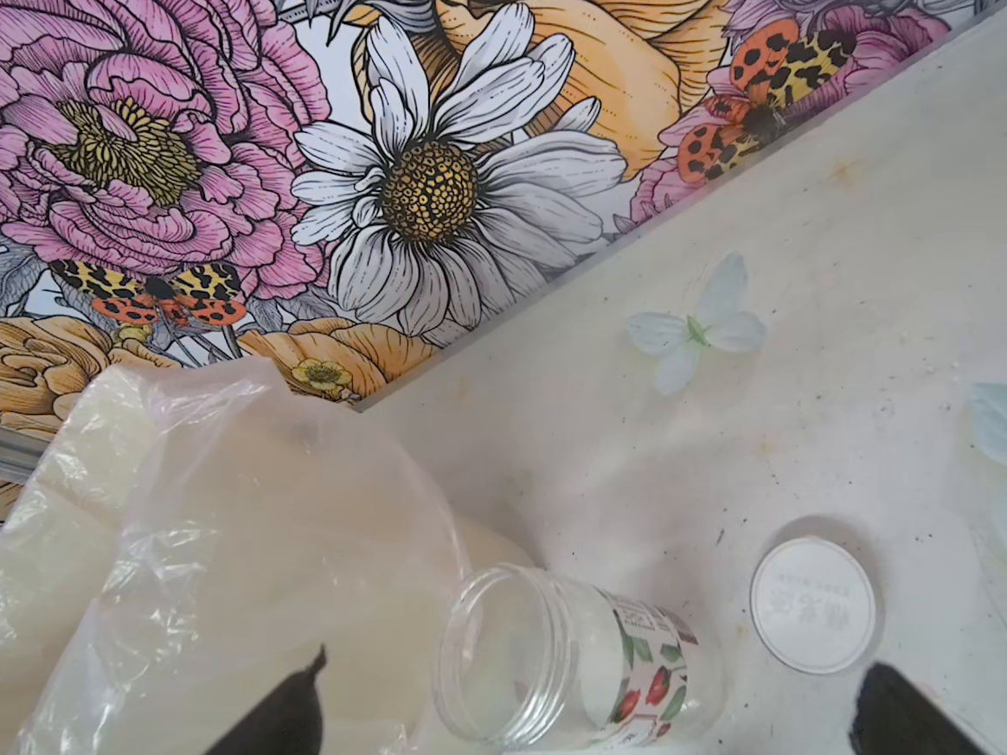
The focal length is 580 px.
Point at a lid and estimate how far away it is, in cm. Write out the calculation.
Location: (815, 605)
Edges: (758, 634), (868, 578)
Size in the image = √((868 - 758)² + (634 - 578)²) = 123 px
True size ≈ 6.5 cm
Depth = focal length · true size / size in the image = 580 · 6.5 / 123 = 30.7 cm
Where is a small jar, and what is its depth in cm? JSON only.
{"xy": [567, 667], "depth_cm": 22.5}
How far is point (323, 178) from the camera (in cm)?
49.5
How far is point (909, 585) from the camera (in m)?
0.29
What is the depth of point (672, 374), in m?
0.43
